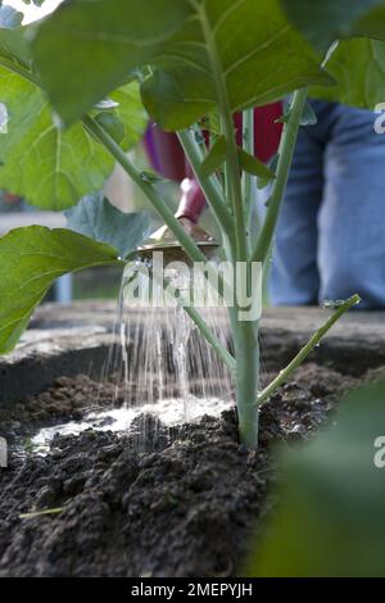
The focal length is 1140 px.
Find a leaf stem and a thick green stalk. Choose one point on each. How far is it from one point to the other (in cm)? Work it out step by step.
Leaf stem: at (227, 135), depth: about 84.6 cm
Thick green stalk: at (281, 175), depth: about 91.5 cm
Offset in the image plane: about 5.0 cm
Depth offset = 91.5 - 84.6 = 6.9 cm
Straight-line distance = sqrt(offset in the image plane^2 + depth offset^2) = sqrt(5.0^2 + 6.9^2) = 8.5 cm
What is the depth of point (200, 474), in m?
0.848
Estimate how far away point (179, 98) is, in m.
0.853
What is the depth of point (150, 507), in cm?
83.2
